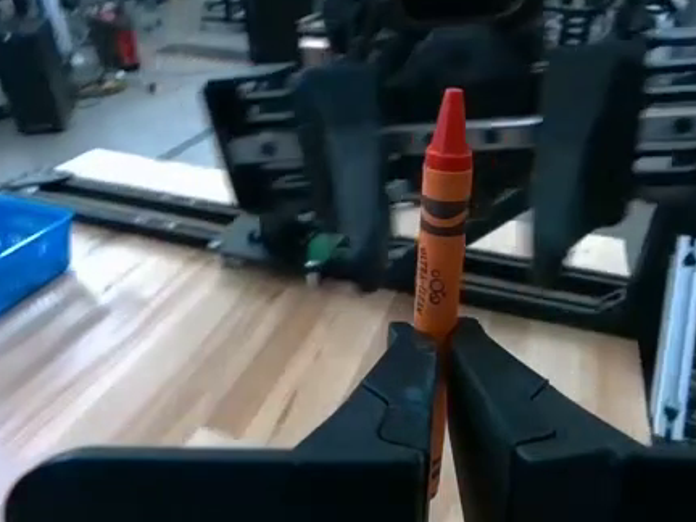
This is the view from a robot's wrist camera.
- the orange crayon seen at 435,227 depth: 9 centimeters.
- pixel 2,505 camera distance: 34 centimeters.
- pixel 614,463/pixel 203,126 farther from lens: Pixel 203,126.
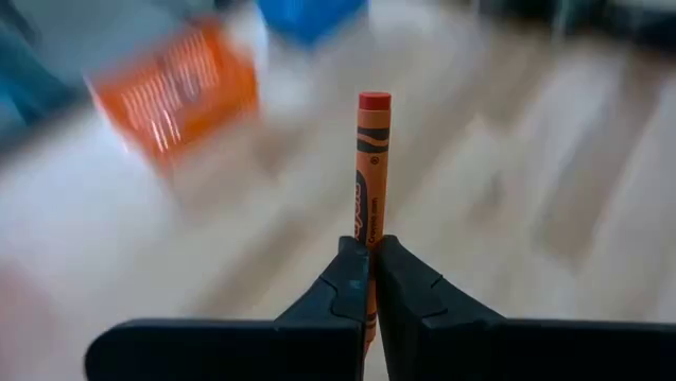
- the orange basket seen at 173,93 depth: 40 centimeters.
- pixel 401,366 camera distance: 7 centimeters.
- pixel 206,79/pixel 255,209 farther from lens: Pixel 206,79.
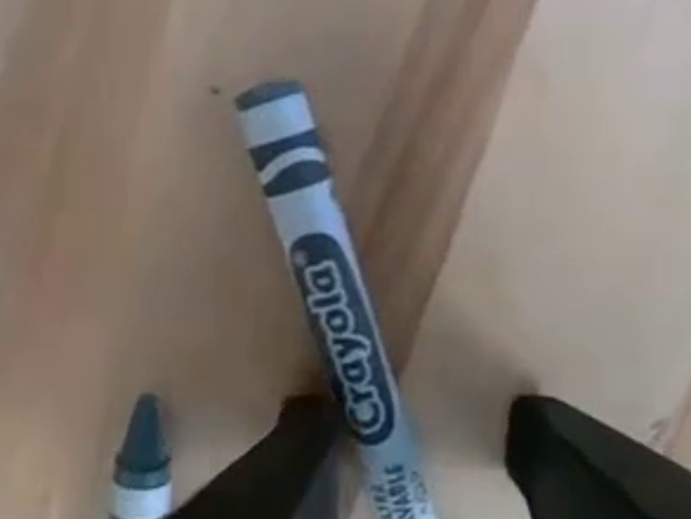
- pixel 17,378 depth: 10 centimeters.
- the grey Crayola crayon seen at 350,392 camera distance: 9 centimeters.
